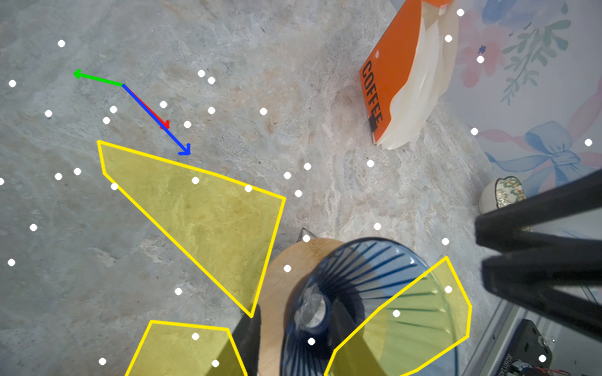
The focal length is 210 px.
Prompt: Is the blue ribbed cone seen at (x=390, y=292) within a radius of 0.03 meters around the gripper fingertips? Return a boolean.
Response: False

